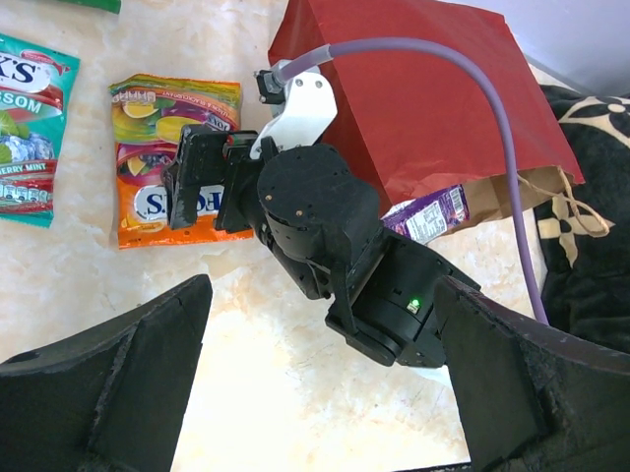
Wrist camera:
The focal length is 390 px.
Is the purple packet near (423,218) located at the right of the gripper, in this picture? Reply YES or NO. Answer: YES
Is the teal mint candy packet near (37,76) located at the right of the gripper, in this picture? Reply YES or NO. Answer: NO
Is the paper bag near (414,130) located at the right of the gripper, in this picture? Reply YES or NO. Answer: YES
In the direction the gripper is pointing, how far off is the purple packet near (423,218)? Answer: 10.7 inches
